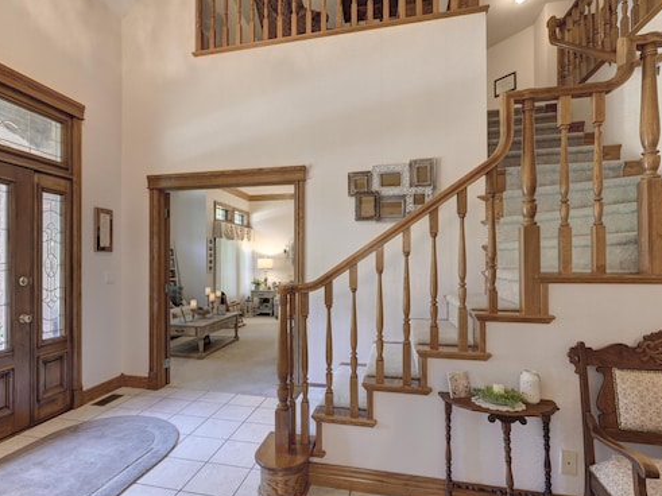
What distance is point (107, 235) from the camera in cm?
346

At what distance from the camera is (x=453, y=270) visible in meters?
3.17

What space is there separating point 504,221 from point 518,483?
68.1 inches

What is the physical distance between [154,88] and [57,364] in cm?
285

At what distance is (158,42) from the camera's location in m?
3.72

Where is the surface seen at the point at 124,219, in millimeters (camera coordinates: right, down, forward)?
(-2218, -308, 3700)

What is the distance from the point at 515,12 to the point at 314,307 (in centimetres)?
508

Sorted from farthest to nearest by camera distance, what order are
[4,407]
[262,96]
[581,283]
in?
[262,96], [4,407], [581,283]

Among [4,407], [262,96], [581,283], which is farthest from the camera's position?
[262,96]

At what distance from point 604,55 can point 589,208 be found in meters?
1.39

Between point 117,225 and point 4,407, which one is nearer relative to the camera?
point 4,407

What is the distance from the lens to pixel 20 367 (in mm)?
2561

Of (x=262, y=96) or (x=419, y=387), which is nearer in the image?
(x=419, y=387)

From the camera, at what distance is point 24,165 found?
8.68ft

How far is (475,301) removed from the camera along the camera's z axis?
2463 millimetres

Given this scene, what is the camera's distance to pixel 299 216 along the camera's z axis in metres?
3.42

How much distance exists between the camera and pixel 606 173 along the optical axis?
10.5ft

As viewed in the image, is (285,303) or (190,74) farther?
(190,74)

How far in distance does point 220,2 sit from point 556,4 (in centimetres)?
442

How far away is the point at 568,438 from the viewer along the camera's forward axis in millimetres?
1951

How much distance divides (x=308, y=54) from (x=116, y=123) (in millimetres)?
2099

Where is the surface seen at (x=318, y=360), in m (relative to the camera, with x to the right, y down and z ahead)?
(-0.13, 1.04, 3.33)

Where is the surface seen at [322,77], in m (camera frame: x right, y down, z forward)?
(-0.10, -1.58, 3.44)
